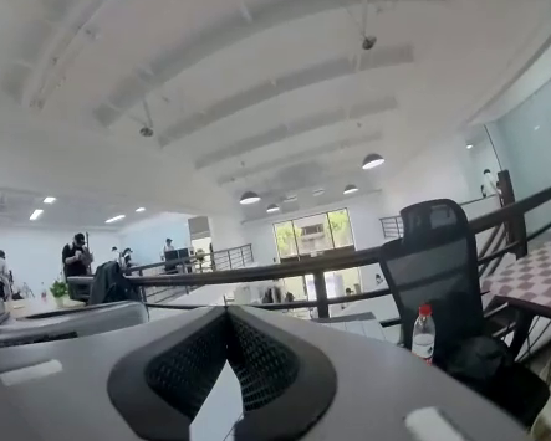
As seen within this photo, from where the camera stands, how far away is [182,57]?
172.5cm

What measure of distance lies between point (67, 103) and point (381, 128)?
6.520m

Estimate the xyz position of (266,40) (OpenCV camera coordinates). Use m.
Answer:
(0.025, -2.448, 1.979)

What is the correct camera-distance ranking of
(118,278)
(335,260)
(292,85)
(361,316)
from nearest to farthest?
1. (361,316)
2. (335,260)
3. (118,278)
4. (292,85)

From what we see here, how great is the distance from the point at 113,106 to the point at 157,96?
712mm

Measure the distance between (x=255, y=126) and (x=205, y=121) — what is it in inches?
46.12

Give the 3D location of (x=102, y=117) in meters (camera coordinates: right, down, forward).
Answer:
(-2.691, -1.696, 1.951)

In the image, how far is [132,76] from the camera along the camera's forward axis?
63.82 inches

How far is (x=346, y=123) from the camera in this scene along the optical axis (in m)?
4.181

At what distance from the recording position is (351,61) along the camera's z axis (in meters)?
2.679

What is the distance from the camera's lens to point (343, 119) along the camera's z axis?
13.134ft

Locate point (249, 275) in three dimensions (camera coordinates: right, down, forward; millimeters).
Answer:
(-137, 305, 1021)

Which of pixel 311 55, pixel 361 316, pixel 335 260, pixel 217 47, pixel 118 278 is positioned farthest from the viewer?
pixel 311 55

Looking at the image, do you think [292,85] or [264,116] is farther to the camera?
[264,116]

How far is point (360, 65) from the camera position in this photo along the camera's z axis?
2664 millimetres

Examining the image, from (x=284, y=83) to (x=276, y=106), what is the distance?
1.845 ft

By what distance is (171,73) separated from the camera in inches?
74.22

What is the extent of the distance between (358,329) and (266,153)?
4.792 meters

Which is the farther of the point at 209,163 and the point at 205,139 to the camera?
the point at 209,163

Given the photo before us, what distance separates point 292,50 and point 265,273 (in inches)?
121.93

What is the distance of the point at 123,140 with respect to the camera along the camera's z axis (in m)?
2.543

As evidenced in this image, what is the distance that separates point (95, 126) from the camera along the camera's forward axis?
1936mm

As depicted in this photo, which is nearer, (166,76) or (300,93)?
(166,76)
